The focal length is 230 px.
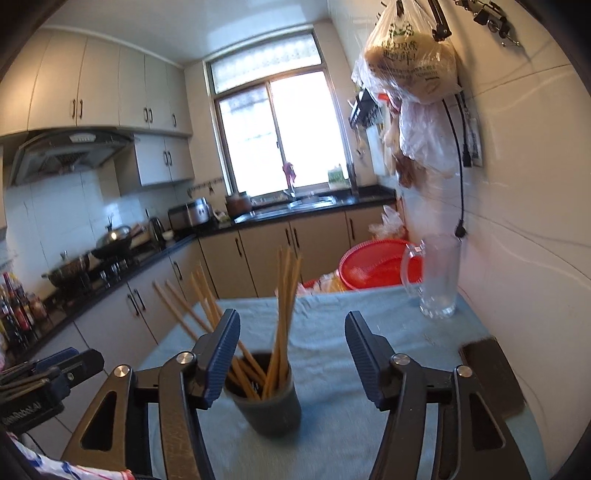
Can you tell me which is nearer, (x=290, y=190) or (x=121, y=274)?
(x=121, y=274)

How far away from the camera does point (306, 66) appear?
1565 millimetres

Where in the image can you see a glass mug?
(436, 277)

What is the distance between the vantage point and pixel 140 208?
1.646 metres

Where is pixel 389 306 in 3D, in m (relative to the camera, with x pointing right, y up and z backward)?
(0.213, -0.110, -0.453)

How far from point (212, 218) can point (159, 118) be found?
40.88 inches

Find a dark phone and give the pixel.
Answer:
(491, 373)

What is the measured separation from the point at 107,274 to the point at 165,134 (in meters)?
1.300

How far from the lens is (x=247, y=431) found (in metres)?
0.242

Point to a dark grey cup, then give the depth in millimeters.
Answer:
(270,403), 201 millimeters

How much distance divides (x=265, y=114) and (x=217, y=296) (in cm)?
170.5

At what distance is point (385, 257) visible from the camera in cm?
90.5

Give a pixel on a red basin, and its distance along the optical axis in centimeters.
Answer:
(373,266), 92.6 centimeters

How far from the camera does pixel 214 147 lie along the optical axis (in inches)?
75.13

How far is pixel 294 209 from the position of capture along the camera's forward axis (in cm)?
148.7

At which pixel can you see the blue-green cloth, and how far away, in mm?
(332, 436), 217 mm

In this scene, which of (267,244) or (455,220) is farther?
(267,244)

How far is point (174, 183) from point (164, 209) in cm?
27.6

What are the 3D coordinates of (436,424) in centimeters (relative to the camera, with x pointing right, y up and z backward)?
(18.3, -21.4, -18.2)

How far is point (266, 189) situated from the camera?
6.793 ft

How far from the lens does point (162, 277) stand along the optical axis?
48.30 inches

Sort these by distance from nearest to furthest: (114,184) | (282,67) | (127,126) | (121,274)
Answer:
(121,274) < (127,126) < (114,184) < (282,67)
